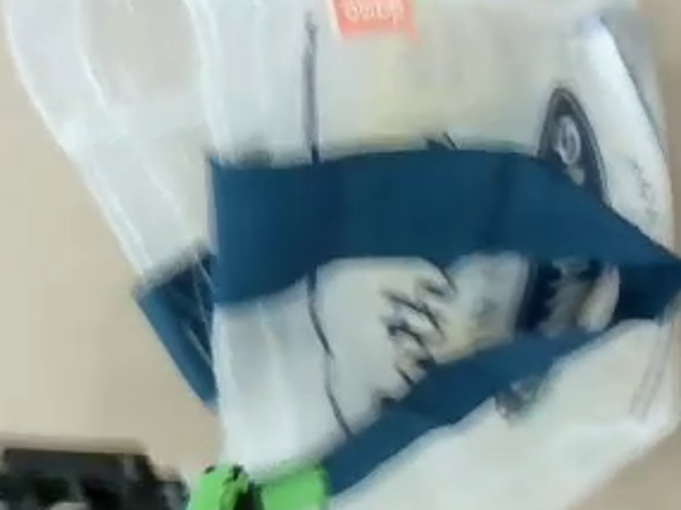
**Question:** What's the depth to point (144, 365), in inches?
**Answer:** ~25.5 in

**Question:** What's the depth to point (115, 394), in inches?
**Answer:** ~26.5 in

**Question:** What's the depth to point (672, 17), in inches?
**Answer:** ~15.8 in

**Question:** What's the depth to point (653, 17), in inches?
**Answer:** ~16.0 in

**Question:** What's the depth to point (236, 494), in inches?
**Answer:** ~5.4 in

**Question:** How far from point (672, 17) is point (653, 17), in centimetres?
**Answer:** ~1.0 cm

